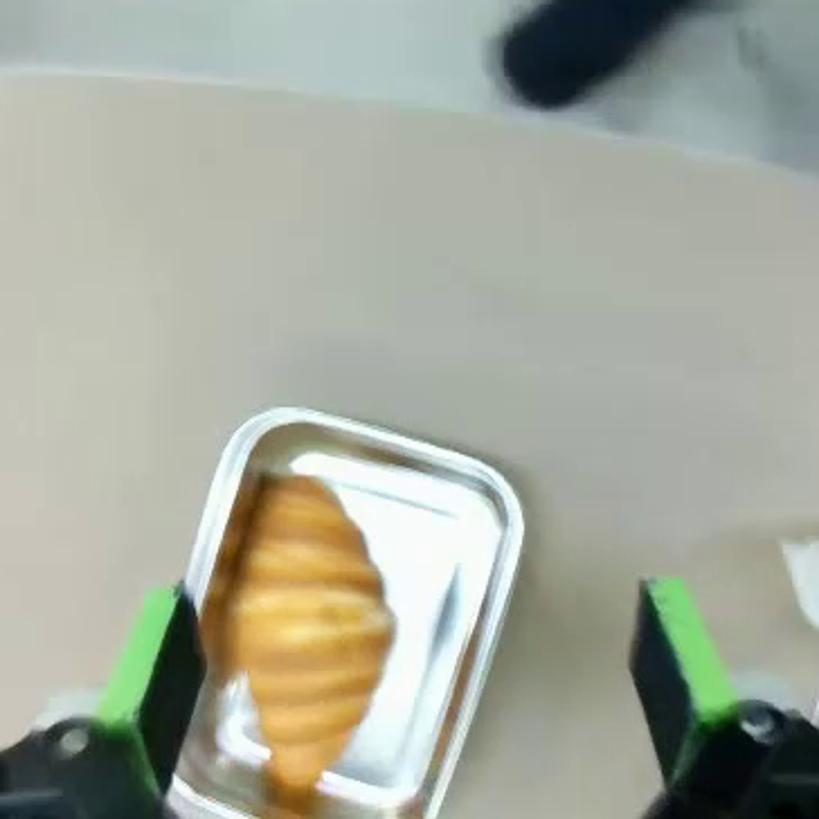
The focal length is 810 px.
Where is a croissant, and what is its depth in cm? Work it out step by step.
Pixel: (311, 622)
Edges: (229, 614), (385, 658)
Size in the image = √((385 - 229)² + (658 - 614)²) = 162 px
Physical size ≈ 7.2 cm
Distance from the camera = focal length · physical size / size in the image = 810 · 7.2 / 162 = 36.0 cm
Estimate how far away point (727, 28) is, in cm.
131.1
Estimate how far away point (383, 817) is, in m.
0.342
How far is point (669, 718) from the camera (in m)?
0.107
